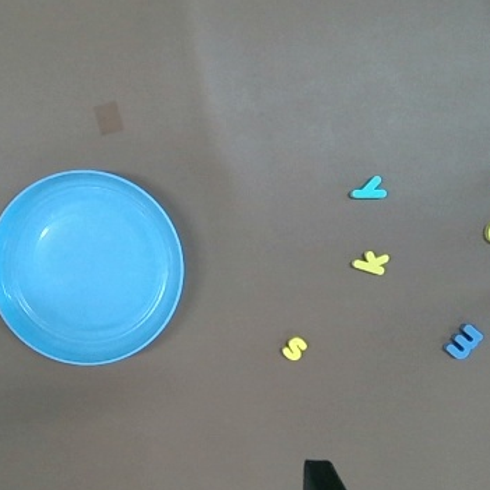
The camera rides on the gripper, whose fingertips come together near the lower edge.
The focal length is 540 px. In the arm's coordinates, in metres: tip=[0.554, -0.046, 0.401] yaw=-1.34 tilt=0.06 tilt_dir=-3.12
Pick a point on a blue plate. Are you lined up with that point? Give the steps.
Blue plate: at (84, 258)
Spot straight below the gripper: (175, 273)
Error right in the image ≈ -0.094 m
Error up in the image ≈ 0.015 m
Image right, in the arm's axes = (cos(yaw), sin(yaw)) = (cos(-1.34), sin(-1.34)) = (0.229, -0.973)
Image up, in the arm's axes = (-sin(yaw), cos(yaw)) = (0.973, 0.229)
Move = error right · image right + error up · image up = -0.094 · (0.229, -0.973) + 0.015 · (0.973, 0.229) = (-0.007, 0.095) m
New position = tip + move = (0.554, -0.046) + (-0.007, 0.095) = (0.547, 0.049) m
Length of the move = √((-0.007)² + 0.095²) = 0.095 m
Lined up (within 0.02 m)? 0.095 ≥ 0.02, so no
